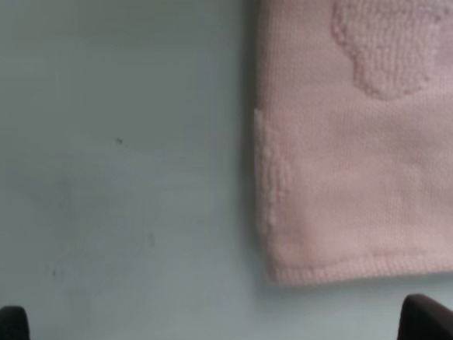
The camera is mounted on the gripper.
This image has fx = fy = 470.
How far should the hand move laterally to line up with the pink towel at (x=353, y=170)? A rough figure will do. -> Roughly 4cm right.
